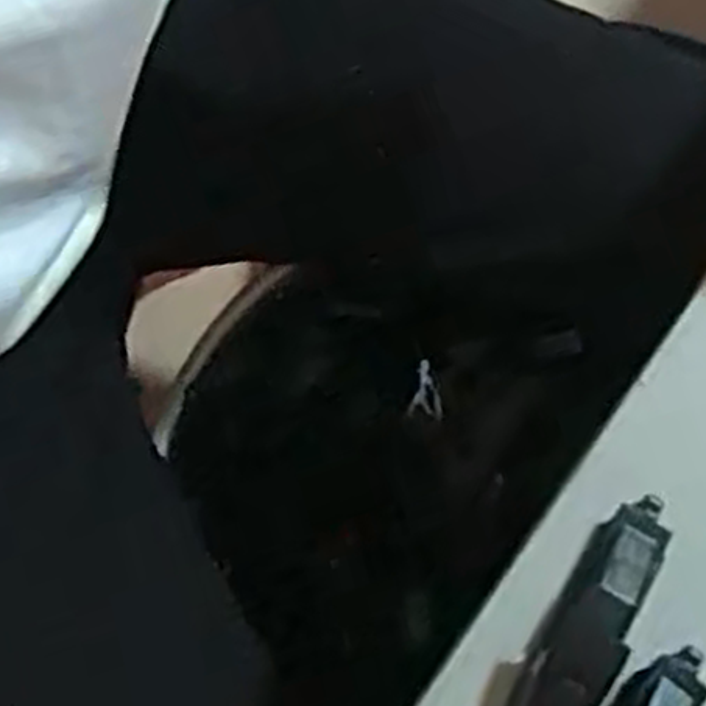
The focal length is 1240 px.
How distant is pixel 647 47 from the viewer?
519mm

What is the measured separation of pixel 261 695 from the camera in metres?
0.516

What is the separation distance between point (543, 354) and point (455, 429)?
0.168 feet

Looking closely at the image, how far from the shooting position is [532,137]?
0.550 meters

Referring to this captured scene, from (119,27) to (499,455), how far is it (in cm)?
30.2

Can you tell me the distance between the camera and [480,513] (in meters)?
0.551

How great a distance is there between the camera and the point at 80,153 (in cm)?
33.8

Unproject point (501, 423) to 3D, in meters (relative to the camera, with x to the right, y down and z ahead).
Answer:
(0.066, 0.030, 0.556)

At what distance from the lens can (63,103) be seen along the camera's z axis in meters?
0.316

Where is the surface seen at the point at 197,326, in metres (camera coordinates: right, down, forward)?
(-0.069, -0.013, 0.559)

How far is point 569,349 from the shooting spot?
1.815ft

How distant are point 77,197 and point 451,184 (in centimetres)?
24.6

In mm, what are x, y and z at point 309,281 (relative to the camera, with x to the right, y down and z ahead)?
(-20, -34, 574)

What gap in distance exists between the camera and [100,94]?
32.5 centimetres

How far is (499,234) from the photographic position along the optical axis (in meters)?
0.560

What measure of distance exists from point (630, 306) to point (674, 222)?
4.2 cm
